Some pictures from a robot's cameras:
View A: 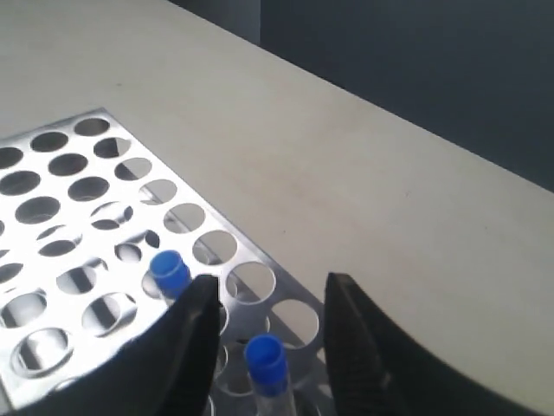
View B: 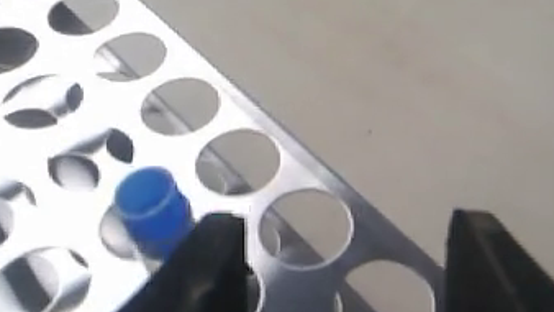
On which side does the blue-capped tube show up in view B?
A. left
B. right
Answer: A
